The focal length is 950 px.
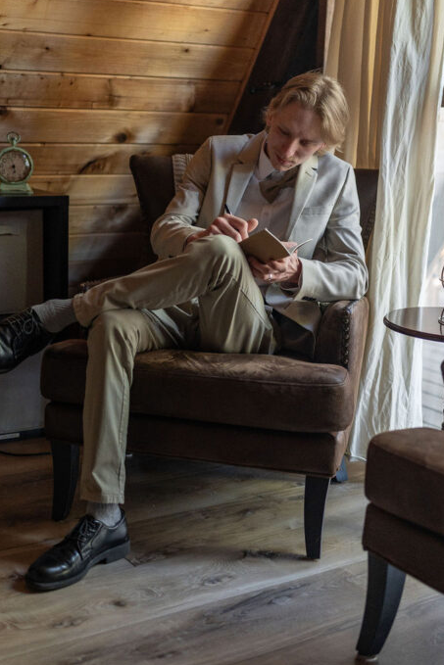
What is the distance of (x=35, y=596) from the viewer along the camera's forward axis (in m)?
2.03

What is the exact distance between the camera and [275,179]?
2.63 metres

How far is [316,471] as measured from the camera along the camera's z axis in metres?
2.24

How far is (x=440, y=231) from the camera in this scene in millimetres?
3117

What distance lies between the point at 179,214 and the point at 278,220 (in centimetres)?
27

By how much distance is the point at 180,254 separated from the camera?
240 centimetres

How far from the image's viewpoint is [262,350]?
243cm

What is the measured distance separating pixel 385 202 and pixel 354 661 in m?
1.42

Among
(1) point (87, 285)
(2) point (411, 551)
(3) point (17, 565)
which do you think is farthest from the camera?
(1) point (87, 285)

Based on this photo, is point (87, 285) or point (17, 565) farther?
point (87, 285)

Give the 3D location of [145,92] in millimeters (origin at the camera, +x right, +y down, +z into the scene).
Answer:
(-254, -799, 3139)

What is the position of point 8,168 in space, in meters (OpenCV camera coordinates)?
(-0.66, -0.50, 2.90)

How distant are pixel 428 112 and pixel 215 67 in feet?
2.68

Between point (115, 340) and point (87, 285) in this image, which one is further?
point (87, 285)

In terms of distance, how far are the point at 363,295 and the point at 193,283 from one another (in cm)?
51

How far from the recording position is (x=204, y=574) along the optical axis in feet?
7.13

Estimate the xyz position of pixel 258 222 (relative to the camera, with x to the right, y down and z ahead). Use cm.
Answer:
(10, -30, 257)

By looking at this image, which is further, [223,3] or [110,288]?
[223,3]

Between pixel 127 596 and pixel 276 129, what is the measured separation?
1.23m

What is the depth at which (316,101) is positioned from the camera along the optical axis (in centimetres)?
242

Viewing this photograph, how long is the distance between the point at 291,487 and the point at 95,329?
2.75ft

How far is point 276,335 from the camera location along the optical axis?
2.48 metres

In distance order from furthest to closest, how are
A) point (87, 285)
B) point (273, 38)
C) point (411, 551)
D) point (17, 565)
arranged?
point (273, 38), point (87, 285), point (17, 565), point (411, 551)
